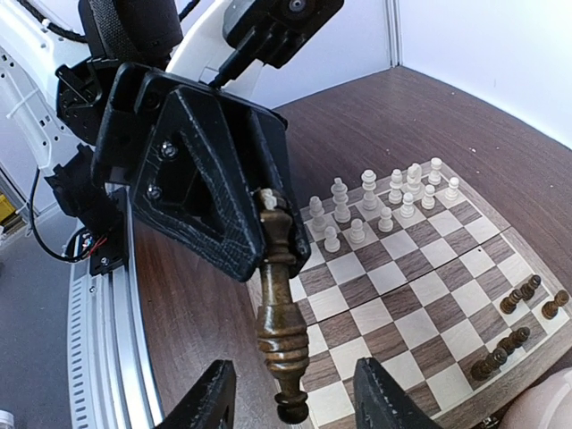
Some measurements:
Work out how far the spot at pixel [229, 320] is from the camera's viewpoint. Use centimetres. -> About 30.3 centimeters.
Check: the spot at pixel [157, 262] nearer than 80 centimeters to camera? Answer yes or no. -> Yes.
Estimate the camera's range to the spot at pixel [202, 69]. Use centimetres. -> About 13.7 centimeters.
